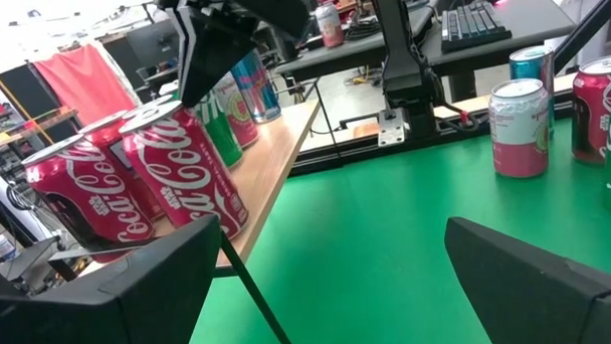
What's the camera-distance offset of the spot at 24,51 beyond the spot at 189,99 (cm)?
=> ~397.0 centimetres
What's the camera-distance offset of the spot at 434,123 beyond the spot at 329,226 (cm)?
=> ~9.3 centimetres
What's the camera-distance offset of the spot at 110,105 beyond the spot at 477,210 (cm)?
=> ~415.6 centimetres
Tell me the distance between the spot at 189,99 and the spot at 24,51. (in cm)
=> ~557.9 centimetres
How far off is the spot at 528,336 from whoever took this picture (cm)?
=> ~7.3 centimetres
